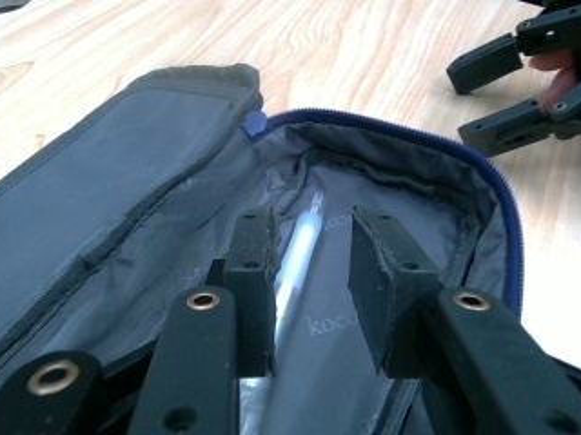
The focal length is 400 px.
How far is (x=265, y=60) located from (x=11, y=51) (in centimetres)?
17.8

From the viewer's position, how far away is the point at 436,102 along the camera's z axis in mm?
265

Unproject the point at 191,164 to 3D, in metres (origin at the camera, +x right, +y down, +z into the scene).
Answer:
(-0.042, -0.023, 0.164)

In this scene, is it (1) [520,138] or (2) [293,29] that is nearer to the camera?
(1) [520,138]

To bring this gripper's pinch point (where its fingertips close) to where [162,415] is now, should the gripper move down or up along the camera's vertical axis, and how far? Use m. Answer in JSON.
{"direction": "down", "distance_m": 0.017}

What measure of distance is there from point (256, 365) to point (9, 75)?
10.92 inches

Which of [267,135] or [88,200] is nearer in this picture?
[88,200]

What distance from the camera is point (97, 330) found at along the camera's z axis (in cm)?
13.8

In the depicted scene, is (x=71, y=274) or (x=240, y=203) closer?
(x=71, y=274)

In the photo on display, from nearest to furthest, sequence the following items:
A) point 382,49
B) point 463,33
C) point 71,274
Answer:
point 71,274, point 382,49, point 463,33

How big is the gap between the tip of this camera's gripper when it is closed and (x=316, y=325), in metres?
0.061

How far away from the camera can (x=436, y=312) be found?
0.071m

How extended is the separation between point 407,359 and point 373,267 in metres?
0.020

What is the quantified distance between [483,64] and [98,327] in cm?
25.9

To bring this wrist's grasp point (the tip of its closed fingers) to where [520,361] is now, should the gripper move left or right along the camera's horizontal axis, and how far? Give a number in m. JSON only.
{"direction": "right", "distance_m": 0.027}

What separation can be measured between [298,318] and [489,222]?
0.085 meters

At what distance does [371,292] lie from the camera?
89 millimetres

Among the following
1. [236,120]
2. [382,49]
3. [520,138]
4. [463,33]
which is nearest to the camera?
[236,120]

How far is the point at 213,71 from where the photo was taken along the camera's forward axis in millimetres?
211

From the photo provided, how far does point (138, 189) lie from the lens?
15.6cm

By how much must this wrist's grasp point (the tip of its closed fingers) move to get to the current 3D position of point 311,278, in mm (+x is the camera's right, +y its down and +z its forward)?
(4, 19, 60)

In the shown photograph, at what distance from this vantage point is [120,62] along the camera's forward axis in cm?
26.8

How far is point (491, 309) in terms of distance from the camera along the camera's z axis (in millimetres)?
68

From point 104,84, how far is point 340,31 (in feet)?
0.590

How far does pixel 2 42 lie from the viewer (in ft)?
0.892

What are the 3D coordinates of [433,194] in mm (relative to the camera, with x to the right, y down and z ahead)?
(67, -11, 190)

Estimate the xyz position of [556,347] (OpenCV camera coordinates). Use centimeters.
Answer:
(11.3, 5.5, 17.2)
